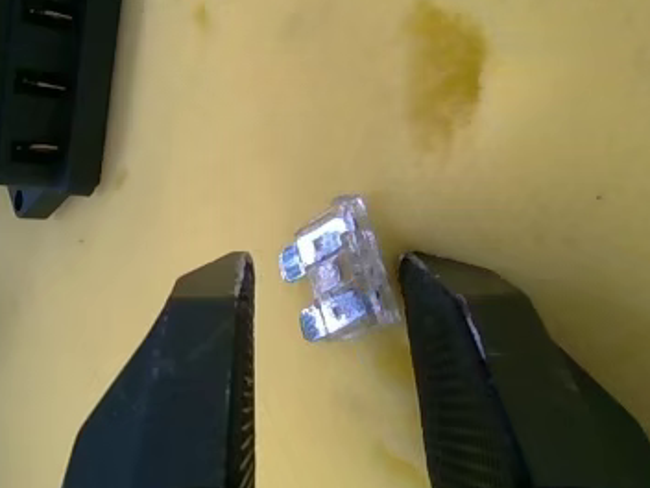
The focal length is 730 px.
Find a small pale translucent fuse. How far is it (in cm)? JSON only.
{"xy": [335, 256], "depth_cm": 10.3}
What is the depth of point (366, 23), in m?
0.104
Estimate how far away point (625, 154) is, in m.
0.077
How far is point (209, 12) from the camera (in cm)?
13.4
